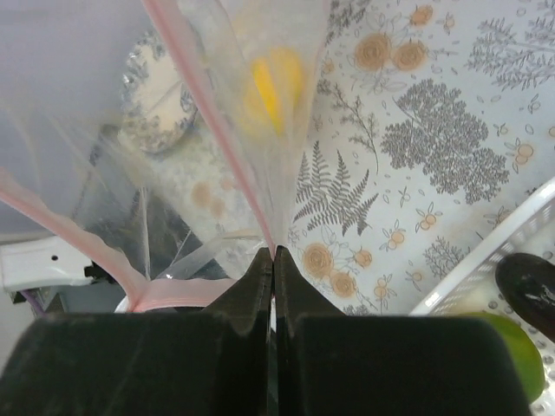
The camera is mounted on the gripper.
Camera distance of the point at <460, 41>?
~31.3 centimeters.
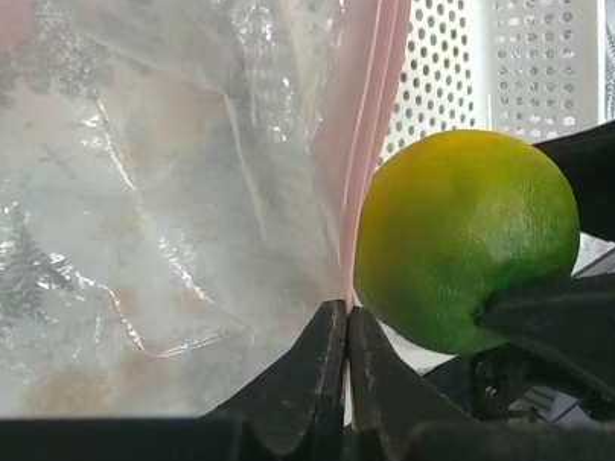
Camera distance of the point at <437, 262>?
~16.9 centimeters.
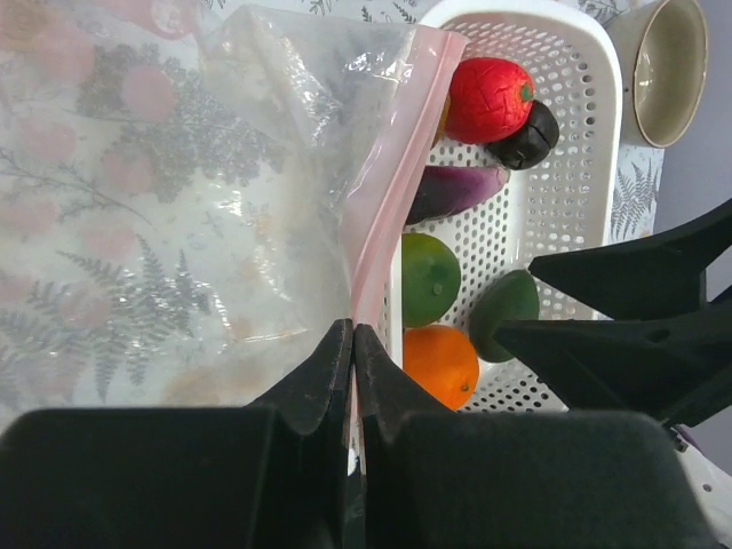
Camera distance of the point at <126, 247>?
~27.3 centimeters.
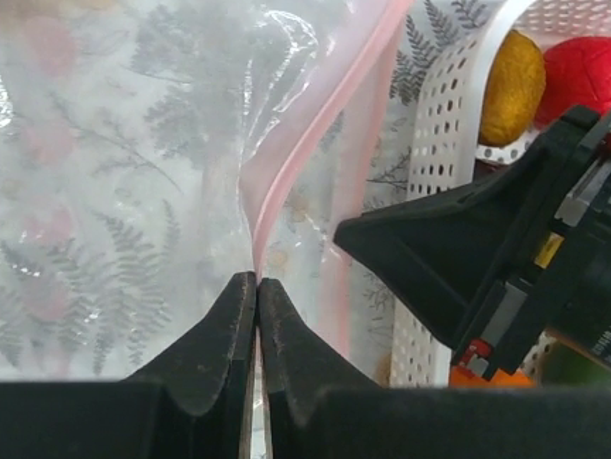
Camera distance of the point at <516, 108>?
~32.4 centimeters.
